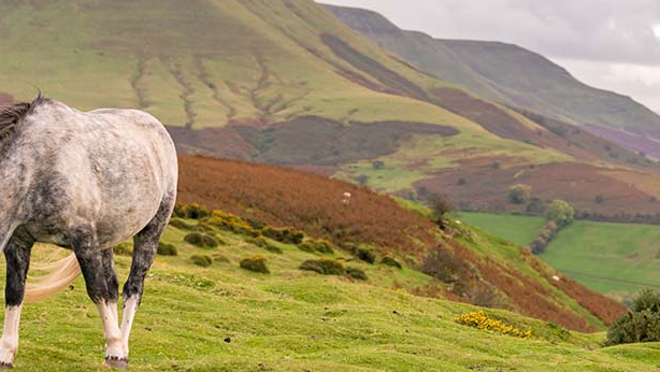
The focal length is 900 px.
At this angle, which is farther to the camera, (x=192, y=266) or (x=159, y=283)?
(x=192, y=266)

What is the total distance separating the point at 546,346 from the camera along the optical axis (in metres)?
33.5

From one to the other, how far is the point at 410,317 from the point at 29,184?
22852mm

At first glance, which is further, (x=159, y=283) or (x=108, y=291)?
(x=159, y=283)

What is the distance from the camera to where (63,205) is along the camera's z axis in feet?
50.7

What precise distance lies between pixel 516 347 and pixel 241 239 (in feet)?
92.7

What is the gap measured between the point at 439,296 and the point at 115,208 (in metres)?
42.0

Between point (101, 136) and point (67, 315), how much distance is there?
986cm

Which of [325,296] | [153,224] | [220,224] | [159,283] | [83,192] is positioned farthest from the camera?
[220,224]

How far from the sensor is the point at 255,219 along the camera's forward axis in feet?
221

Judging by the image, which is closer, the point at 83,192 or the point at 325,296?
the point at 83,192

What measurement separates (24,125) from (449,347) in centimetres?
1750

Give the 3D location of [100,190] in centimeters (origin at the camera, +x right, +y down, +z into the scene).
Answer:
(-419, 9, 1632)

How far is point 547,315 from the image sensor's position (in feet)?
221

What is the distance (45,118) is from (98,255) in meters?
2.63

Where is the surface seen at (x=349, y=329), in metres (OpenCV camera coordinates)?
(0.66, 4.82, 30.31)

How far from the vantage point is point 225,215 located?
206 feet

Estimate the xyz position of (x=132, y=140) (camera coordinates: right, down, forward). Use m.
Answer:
(-3.83, -0.89, 17.36)

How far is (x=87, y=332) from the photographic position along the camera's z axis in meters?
22.6

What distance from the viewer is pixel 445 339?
3138 cm

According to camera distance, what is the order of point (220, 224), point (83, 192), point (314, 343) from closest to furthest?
point (83, 192)
point (314, 343)
point (220, 224)

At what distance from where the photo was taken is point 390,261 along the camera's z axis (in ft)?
211

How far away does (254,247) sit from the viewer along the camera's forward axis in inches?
2198
